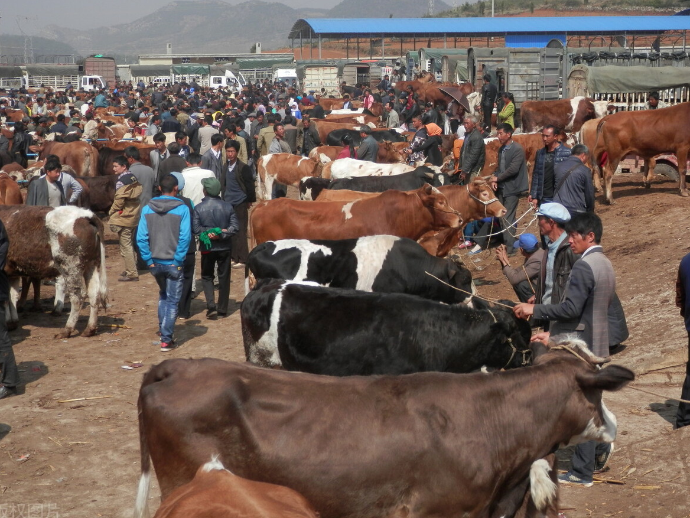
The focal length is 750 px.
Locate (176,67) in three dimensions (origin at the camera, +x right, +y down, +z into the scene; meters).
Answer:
(-14.80, -16.86, 66.04)

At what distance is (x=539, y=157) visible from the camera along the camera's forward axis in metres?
10.6

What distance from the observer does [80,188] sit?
446 inches

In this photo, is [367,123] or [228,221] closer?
[228,221]

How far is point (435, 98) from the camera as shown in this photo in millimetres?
29248

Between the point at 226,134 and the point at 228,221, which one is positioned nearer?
the point at 228,221

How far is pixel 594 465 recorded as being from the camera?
531cm

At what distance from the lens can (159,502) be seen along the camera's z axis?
5.15 meters

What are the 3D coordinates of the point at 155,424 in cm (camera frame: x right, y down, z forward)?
(-100, 87, 394)

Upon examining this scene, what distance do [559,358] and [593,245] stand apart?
133 cm

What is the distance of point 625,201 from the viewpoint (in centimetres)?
1343

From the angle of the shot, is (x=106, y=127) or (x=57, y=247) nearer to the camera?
(x=57, y=247)

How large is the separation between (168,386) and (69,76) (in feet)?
226

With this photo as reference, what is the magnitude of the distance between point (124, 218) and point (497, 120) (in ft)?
37.9

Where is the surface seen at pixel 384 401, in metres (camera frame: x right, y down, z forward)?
(0.21, 0.75, 3.94)

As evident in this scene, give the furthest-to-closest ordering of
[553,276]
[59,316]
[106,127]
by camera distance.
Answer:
[106,127] → [59,316] → [553,276]

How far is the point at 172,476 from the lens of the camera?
3.95 metres

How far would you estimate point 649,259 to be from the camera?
995 centimetres

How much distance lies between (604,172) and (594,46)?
33768mm

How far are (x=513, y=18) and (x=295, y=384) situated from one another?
59481 millimetres

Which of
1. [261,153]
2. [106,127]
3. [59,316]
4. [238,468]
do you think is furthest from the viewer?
[106,127]

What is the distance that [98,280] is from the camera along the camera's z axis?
9.47 meters

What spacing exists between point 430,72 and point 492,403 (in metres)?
37.0
